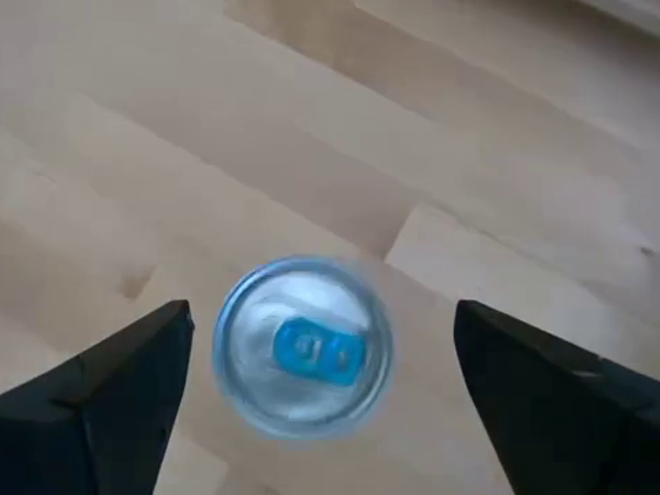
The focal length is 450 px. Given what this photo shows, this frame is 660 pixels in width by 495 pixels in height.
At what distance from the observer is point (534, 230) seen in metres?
0.275

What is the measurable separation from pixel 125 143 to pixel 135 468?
257 mm

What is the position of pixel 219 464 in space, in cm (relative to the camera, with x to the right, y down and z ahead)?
(-6.4, 12.4, 25.1)

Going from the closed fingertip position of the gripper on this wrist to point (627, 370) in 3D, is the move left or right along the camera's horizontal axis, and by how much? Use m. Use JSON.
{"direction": "right", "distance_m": 0.047}

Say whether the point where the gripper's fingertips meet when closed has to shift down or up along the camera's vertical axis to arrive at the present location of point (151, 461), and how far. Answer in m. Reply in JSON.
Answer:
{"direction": "down", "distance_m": 0.019}

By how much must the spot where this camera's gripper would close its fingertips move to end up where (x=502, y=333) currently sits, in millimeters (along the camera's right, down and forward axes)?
(34, -1, -17)

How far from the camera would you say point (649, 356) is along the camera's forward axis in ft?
0.870

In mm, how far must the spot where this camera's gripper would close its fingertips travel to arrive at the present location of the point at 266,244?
168

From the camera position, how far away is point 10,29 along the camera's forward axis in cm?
29.3

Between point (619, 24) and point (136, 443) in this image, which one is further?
point (619, 24)

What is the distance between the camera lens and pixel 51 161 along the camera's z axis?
10.94 inches

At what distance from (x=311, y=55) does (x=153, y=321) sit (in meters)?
0.249

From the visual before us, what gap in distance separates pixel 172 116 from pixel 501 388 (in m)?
0.262

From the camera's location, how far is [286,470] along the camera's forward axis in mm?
251

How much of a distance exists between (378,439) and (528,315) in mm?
111

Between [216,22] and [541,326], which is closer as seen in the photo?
[541,326]

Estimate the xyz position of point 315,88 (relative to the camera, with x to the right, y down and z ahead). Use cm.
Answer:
(-1.0, -10.2, 28.8)

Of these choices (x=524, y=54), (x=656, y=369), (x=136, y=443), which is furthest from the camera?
(x=524, y=54)

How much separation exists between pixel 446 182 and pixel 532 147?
5.7cm

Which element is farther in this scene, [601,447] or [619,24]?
[619,24]

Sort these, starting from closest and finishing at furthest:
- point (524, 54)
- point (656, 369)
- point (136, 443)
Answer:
point (136, 443) < point (656, 369) < point (524, 54)

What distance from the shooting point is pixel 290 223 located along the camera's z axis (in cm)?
27.4

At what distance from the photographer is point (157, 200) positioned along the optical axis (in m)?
0.275

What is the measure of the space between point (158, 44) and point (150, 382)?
0.285m

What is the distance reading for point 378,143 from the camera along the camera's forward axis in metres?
0.283

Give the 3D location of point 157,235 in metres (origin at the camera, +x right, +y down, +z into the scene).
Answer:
(-0.108, -0.007, 0.271)

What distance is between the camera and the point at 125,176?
277 millimetres
